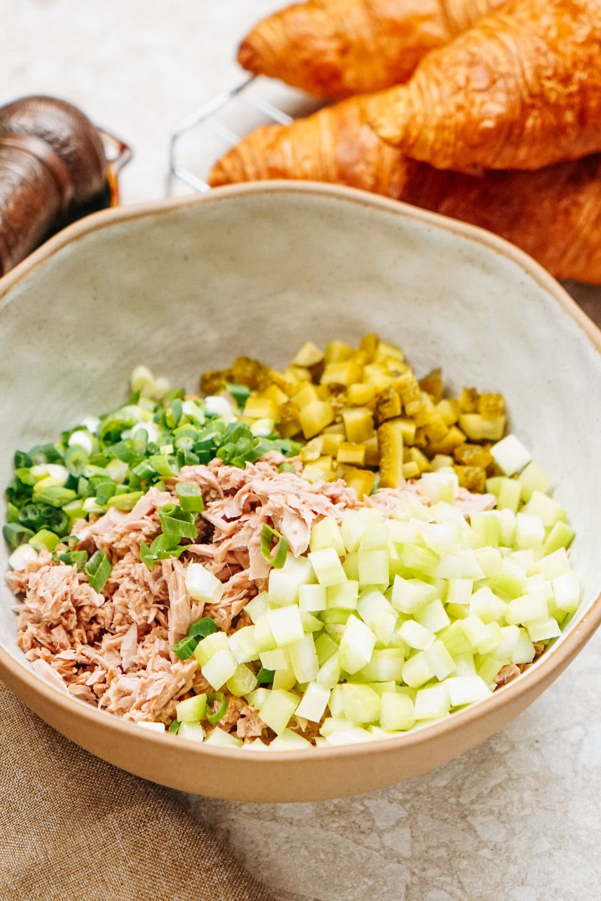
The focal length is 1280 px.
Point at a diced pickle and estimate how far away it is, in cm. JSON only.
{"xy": [390, 454], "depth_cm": 39.1}
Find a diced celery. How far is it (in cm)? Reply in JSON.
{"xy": [356, 645], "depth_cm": 34.0}
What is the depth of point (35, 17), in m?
0.561
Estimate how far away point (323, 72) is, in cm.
48.2
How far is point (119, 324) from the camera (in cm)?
41.7
